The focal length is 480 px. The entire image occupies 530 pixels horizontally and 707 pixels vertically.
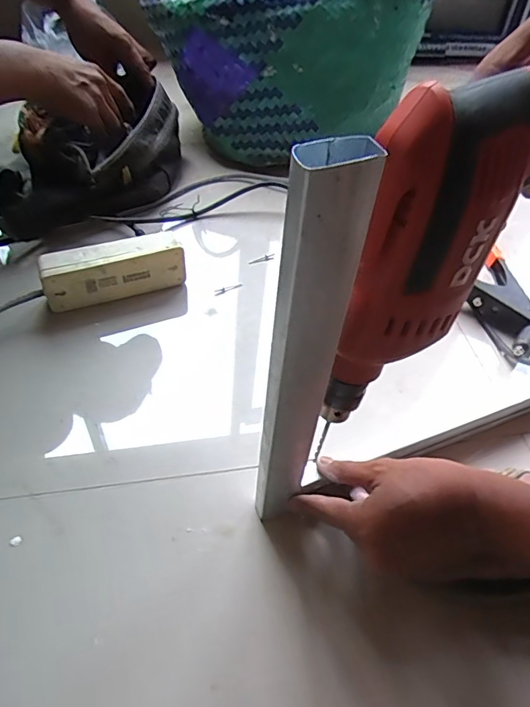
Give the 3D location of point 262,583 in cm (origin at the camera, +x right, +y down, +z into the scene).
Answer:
(-0.2, 18.3, 38.5)

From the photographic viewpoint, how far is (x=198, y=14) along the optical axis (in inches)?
27.70

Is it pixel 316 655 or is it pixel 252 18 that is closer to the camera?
pixel 316 655

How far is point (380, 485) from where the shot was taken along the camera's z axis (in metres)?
0.351

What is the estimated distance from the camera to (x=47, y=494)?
0.418 meters

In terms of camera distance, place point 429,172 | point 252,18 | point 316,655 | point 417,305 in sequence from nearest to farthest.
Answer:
point 429,172 → point 417,305 → point 316,655 → point 252,18

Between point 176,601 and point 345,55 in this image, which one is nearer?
point 176,601

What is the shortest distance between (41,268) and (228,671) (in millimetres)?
421

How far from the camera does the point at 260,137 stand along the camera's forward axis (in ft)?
2.508

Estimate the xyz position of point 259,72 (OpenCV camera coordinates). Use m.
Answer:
(-0.008, -0.421, 0.725)

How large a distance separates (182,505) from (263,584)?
9.5 centimetres

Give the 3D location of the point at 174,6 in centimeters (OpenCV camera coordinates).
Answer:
(-13.6, -51.8, 72.1)

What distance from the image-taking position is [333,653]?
1.172ft

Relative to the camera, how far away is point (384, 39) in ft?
2.389

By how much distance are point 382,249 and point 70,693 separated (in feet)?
1.167

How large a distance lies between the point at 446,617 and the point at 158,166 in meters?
0.646

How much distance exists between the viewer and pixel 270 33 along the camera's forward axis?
0.707 meters

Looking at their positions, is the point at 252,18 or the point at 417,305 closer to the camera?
the point at 417,305

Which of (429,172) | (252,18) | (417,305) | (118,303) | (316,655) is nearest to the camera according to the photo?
(429,172)

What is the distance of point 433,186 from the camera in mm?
220

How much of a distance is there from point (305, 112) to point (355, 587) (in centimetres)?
67.3

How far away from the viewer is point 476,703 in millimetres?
344

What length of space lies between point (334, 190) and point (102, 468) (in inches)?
13.76
